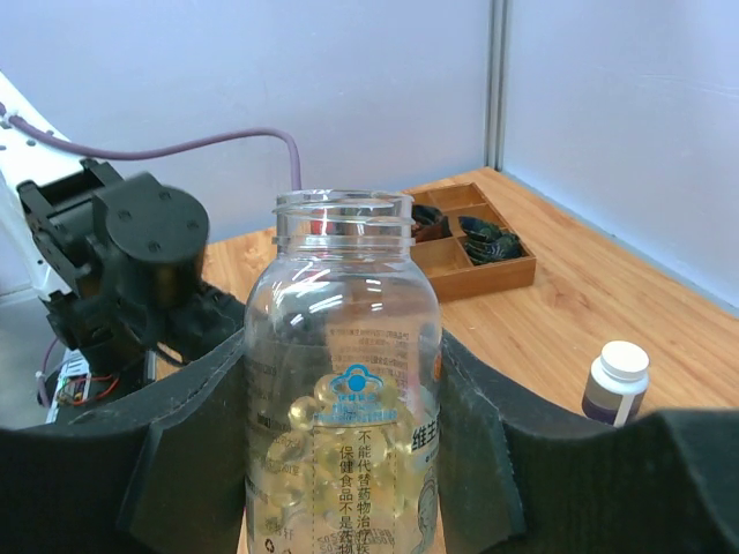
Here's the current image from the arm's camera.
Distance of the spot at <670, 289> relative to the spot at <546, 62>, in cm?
44 cm
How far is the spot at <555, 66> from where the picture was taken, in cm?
76 cm
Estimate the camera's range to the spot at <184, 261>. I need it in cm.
26 cm
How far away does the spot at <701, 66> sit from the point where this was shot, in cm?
54 cm
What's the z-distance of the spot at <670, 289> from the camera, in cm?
61 cm
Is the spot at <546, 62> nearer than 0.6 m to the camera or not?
No
